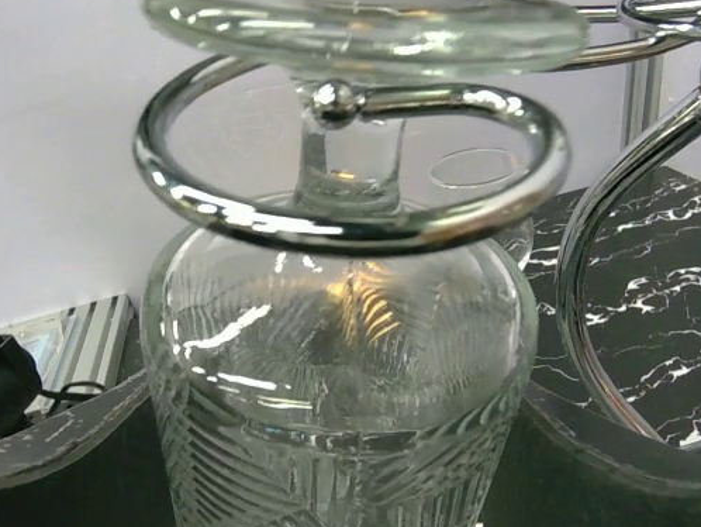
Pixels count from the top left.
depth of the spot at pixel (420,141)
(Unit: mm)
The camera is 713 millimeters from the spot at pixel (420,141).
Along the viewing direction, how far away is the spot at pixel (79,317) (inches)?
The depth is 27.6 inches.
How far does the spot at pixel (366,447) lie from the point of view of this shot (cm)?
Roughly 8.7 centimeters.
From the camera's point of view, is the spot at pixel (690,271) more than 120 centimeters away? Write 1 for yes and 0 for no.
0
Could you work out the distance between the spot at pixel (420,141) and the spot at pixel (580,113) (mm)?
224 millimeters
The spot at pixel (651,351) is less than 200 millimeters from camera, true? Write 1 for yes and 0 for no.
0
